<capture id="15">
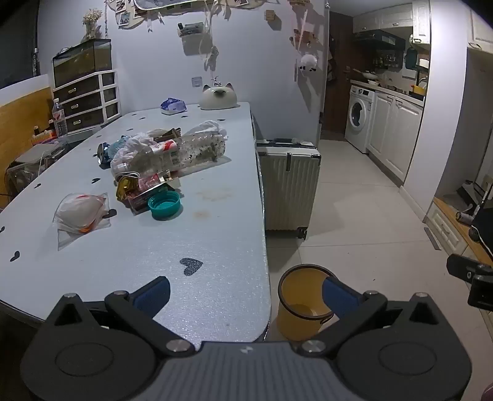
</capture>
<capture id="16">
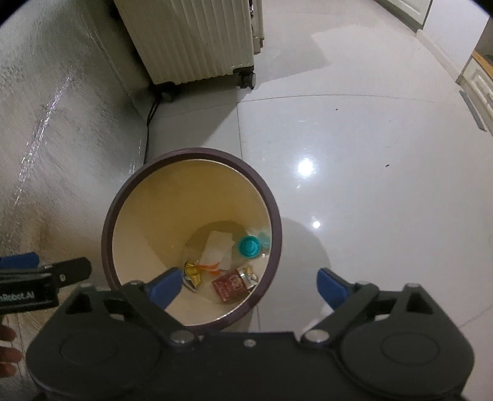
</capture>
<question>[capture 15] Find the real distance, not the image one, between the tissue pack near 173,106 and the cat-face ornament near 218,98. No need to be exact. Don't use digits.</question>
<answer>Twenty centimetres.</answer>
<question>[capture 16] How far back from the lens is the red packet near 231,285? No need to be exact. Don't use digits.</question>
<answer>Forty-eight centimetres.</answer>
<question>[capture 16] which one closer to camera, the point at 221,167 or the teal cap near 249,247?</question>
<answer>The point at 221,167.</answer>
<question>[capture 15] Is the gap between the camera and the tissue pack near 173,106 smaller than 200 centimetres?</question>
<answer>Yep.</answer>
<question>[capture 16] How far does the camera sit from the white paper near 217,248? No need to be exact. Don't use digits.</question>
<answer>Fifty-one centimetres.</answer>
